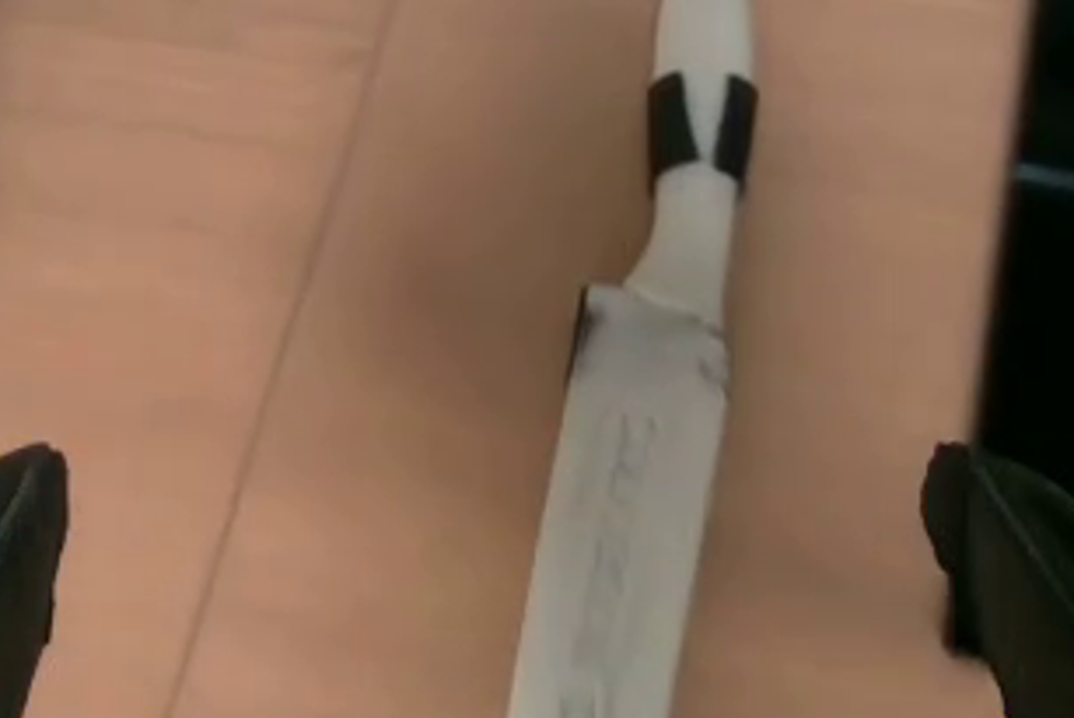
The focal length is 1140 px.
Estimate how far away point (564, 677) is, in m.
0.30
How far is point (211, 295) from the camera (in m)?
0.35
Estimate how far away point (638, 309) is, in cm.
31.8
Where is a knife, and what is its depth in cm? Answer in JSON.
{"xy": [634, 506], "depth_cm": 30.5}
